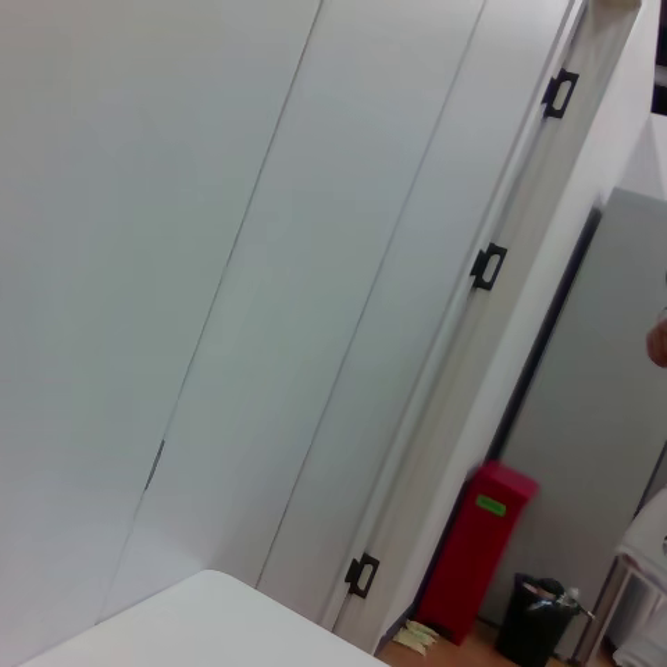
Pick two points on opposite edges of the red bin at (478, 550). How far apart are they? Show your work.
True size ~ 62.2 cm
Edge pixels: (435, 628), (510, 468)
Apparent size = sqrt((510 - 435)**2 + (628 - 468)**2) = 177 px
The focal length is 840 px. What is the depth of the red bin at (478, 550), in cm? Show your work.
Depth = focal length * true size / apparent size = 840 * 62.2 / 177 = 295.2 cm
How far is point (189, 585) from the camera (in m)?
0.828
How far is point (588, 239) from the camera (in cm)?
313.9
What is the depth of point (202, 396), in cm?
70.8
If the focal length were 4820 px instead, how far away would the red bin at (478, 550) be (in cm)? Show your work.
Depth = focal length * true size / apparent size = 4820 * 62.2 / 177 = 1693.8 cm
